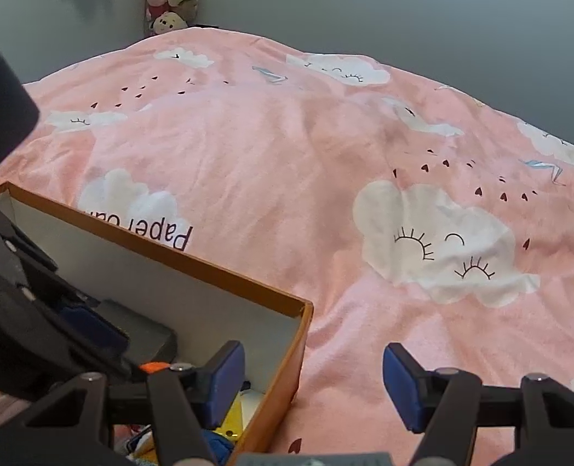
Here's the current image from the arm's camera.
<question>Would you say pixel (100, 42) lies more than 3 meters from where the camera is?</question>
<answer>nope</answer>
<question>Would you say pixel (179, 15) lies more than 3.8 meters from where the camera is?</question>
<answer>nope</answer>
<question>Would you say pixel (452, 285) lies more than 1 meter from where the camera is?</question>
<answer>nope</answer>
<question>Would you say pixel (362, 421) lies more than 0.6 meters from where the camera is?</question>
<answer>nope</answer>
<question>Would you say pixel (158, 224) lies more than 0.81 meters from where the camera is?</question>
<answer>nope</answer>
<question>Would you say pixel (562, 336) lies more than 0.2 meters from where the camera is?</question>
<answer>yep</answer>
